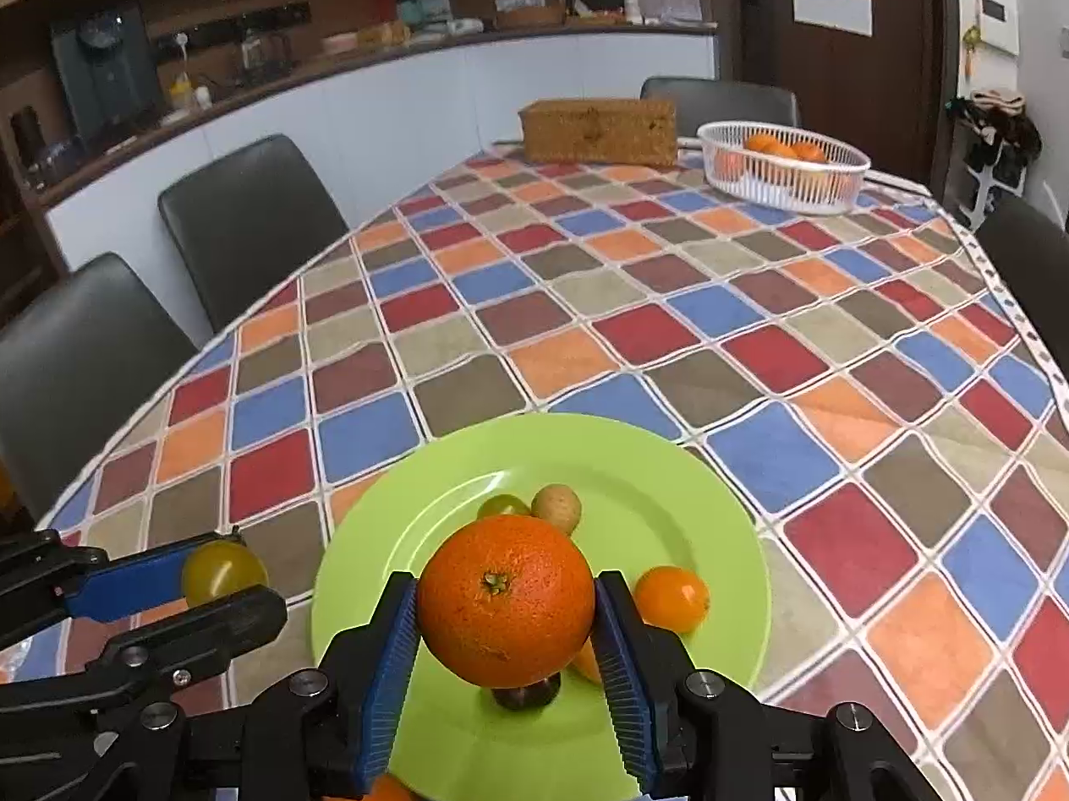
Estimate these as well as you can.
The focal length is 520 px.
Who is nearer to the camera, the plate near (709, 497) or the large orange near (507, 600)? large orange
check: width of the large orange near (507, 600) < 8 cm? Yes.
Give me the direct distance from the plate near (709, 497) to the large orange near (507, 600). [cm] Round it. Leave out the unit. 19
